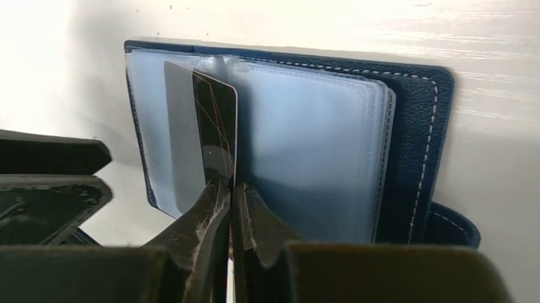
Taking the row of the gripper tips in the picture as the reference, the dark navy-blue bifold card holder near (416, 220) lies below it.
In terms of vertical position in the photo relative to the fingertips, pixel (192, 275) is further down.
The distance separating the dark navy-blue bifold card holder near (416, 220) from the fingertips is 7 cm.
